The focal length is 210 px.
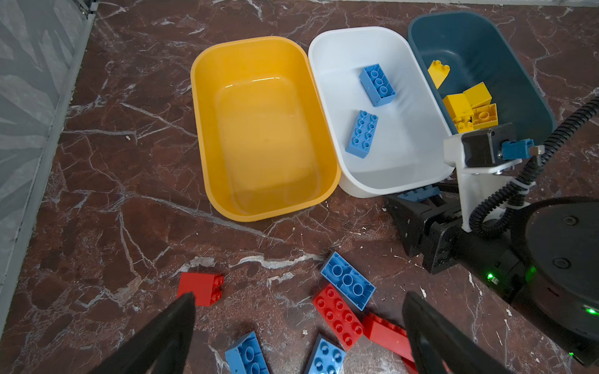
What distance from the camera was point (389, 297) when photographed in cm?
27.9

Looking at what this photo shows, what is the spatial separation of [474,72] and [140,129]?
0.58 m

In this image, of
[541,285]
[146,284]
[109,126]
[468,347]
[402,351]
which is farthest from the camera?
[109,126]

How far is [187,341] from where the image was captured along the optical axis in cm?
8.9

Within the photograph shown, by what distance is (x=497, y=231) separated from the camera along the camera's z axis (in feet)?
0.64

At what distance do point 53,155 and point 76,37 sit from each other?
27.9 centimetres

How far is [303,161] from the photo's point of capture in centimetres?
32.2

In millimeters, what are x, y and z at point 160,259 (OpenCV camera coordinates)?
(-182, 90, 276)

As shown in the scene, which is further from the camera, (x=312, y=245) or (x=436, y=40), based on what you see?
(x=436, y=40)

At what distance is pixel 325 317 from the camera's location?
0.817ft

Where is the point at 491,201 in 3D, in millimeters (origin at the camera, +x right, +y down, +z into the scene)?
(169, 13, 183)

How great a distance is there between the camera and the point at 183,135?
0.33 metres

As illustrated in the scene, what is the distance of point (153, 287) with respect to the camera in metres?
0.27

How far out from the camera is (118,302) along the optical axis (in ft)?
0.85

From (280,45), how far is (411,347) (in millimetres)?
353

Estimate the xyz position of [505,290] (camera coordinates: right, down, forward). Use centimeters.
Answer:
(18.2, 8.6, 18.3)

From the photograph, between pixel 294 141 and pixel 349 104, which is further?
pixel 349 104

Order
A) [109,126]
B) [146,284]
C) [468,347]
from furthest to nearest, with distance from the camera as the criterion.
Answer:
[109,126] → [146,284] → [468,347]

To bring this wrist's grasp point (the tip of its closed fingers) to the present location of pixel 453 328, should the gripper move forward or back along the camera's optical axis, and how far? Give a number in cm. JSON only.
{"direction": "back", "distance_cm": 2.4}

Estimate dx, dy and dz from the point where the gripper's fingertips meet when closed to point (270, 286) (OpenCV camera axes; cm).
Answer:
(-3.6, 7.2, 18.0)

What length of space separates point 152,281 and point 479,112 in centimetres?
55.6

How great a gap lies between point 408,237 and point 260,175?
0.21 metres

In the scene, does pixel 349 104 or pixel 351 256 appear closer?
pixel 351 256

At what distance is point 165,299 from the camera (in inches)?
10.33

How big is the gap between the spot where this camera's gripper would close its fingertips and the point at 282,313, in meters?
0.20

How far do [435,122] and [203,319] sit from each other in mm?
393

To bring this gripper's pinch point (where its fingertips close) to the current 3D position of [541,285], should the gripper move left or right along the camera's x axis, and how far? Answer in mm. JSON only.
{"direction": "right", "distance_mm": 152}
